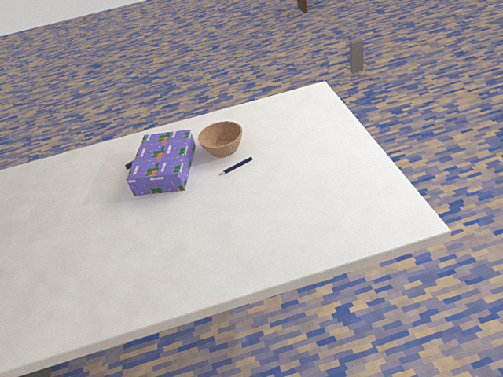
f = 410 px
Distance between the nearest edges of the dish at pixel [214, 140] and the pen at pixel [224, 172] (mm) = 44
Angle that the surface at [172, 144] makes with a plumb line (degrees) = 90
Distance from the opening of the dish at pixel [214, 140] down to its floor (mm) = 48
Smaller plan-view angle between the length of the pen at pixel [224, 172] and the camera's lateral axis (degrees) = 31
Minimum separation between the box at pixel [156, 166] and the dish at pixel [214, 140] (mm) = 25
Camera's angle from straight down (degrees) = 49
